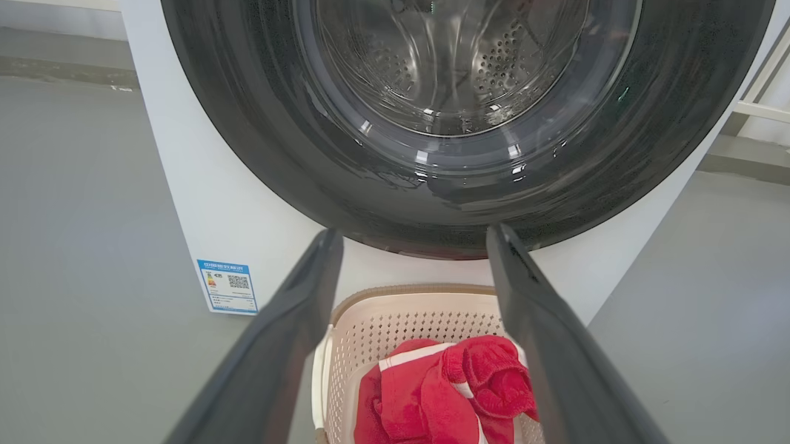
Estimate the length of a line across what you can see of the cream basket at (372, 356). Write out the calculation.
Physical span ≈ 22.1 cm
Opposite edges: (312, 401), (467, 286)
Span in the image = √((467 − 312)² + (401 − 286)²) = 193 px
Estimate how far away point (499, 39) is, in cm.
33.8
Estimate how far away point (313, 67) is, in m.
0.325
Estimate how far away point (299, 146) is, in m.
0.324
